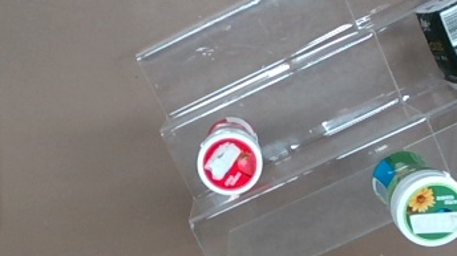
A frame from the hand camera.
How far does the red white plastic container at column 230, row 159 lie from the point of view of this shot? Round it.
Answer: 16 in
